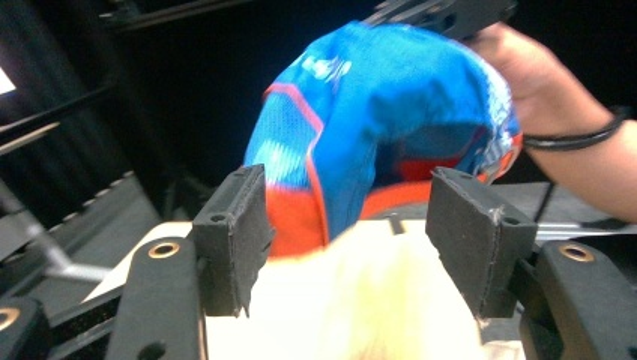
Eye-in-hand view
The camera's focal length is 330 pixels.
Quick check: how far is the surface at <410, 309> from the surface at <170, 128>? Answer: 1.410 m
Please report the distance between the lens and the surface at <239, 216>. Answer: 0.075 m
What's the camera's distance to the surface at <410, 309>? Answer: 0.403 m
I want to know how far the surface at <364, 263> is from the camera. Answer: 0.484 m
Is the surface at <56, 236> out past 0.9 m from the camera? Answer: yes
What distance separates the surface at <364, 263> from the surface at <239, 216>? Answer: 0.433 m
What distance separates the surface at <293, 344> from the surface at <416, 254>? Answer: 0.212 m
